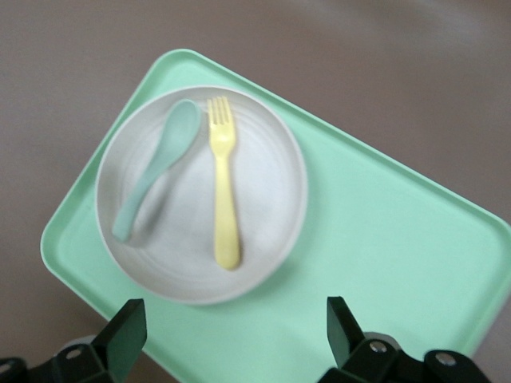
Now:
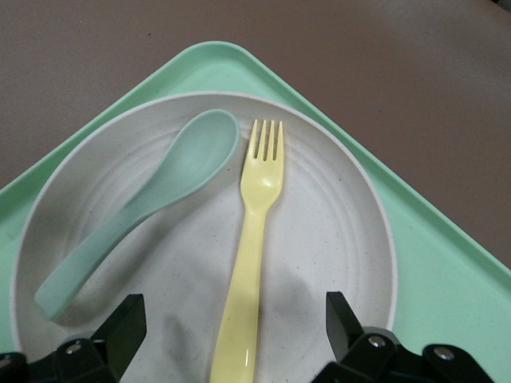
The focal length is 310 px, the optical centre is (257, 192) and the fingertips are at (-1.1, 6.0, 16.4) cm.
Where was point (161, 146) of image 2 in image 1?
[157, 131]
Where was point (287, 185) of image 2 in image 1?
[239, 136]
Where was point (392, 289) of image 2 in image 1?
[303, 187]
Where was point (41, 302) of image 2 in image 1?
[116, 234]
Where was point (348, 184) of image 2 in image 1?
[276, 127]
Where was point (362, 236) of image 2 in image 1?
[288, 156]
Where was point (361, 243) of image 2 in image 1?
[289, 161]
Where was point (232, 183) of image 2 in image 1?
[205, 143]
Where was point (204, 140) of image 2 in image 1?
[181, 122]
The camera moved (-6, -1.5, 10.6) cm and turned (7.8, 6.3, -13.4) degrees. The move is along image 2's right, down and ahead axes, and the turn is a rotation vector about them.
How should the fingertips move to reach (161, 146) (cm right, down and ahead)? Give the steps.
Match in image 1: (157, 131)
Lens distortion: small
With the camera's turn undone = (157, 131) rotated by (-7.8, -6.3, 13.4) degrees = (133, 146)
Parallax in x = 133 - 161 = -28 px
Pixels from centre = 133 - 257 = -124 px
Depth = (focal length * move right - pixels from centre * move ahead) / parallax = (310 * (-6) - (-124) * 10.6) / (-28) = (-1860 - (-1314.4)) / (-28) = -545.6 / (-28) = 19.5 cm
Right of the camera = (x - centre x) * depth / focal length = (161 - 257) * 19.5 / 310 = -6.0 cm
Down from the camera = (y - centre y) * depth / focal length = (146 - 192) * 19.5 / 310 = -2.9 cm
Offset = (right, down, depth) - fingertips = (-6.0, -2.9, 19.5) - (-1.1, 6.0, 16.4) = (-4.9, -8.9, 3.1) cm
Would closing now pinch that exact spot? no
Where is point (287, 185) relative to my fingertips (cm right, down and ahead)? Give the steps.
Match in image 1: (239, 136)
Lens distortion: small
With the camera's turn undone = (239, 136) rotated by (-7.8, -6.3, 13.4) degrees = (214, 172)
Parallax in x = 214 - 287 = -73 px
Pixels from centre = 214 - 257 = -43 px
Depth = (focal length * move right - pixels from centre * move ahead) / parallax = (310 * (-6) - (-43) * 10.6) / (-73) = (-1860 - (-455.8)) / (-73) = -1404.2 / (-73) = 19.2 cm
Right of the camera = (x - centre x) * depth / focal length = (287 - 257) * 19.2 / 310 = 1.9 cm
Down from the camera = (y - centre y) * depth / focal length = (185 - 192) * 19.2 / 310 = -0.4 cm
Offset = (right, down, depth) - fingertips = (1.9, -0.4, 19.2) - (-1.1, 6.0, 16.4) = (3.0, -6.4, 2.8) cm
Would closing now pinch that exact spot? no
